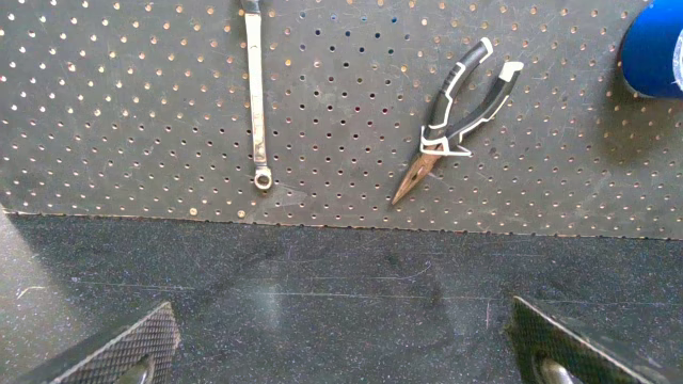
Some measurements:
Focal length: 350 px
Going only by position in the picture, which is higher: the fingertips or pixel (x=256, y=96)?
pixel (x=256, y=96)
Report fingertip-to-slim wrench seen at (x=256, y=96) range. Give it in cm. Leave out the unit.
25.6
